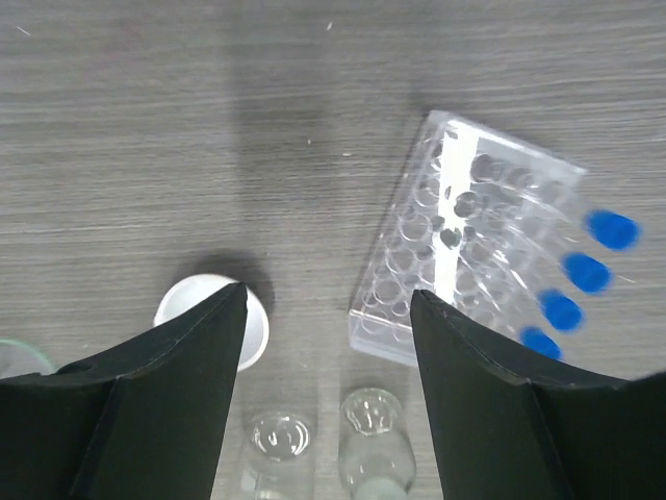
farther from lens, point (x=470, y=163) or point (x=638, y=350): Point (x=638, y=350)
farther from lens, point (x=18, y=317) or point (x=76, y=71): Point (x=18, y=317)
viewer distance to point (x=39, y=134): 22.1 cm
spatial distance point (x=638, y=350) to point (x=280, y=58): 29.0 cm
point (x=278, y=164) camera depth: 22.7 cm
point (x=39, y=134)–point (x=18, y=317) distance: 12.0 cm
